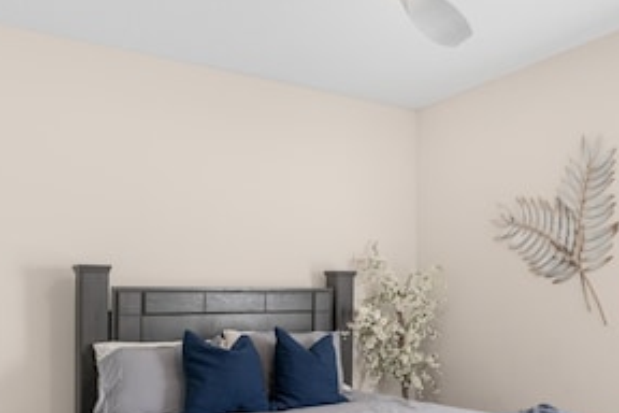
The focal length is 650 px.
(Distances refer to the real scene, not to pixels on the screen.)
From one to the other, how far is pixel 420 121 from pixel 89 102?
2256mm

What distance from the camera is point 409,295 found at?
417 centimetres

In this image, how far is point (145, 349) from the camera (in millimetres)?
3150

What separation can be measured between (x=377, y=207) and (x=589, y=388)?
75.3 inches

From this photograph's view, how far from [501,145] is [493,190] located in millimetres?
277

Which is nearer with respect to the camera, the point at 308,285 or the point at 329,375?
the point at 329,375

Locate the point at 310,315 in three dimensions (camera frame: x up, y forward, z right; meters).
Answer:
(-0.68, 3.98, 0.02)

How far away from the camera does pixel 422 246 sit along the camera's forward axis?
4602 mm

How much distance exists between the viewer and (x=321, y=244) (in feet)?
14.0

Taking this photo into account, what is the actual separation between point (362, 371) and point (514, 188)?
5.01 feet

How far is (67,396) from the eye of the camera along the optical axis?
3368mm

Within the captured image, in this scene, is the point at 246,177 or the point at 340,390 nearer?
the point at 340,390

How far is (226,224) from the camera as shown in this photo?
3.94 m

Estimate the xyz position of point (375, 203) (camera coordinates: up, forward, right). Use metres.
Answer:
(0.01, 4.52, 0.47)

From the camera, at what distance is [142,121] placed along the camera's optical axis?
3784 millimetres

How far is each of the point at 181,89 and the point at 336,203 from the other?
1180 mm

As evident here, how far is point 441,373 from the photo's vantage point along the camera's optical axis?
4.22 metres

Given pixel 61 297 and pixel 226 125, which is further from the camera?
pixel 226 125

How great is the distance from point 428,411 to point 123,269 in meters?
1.77

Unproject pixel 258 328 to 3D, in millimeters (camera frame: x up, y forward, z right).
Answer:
(-717, 3773, -283)

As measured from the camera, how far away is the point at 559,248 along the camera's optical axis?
3.47 m
